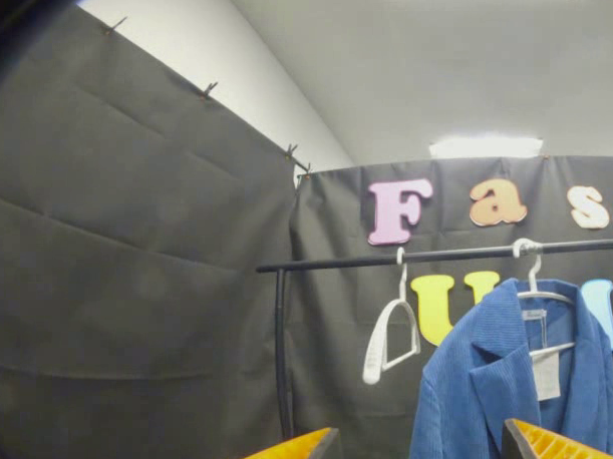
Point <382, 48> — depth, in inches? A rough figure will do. 77 in
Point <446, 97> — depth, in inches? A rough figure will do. 90 in
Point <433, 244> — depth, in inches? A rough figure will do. 46 in
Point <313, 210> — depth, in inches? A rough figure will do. 57 in
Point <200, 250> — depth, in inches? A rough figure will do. 41 in
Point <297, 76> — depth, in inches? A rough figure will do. 93 in
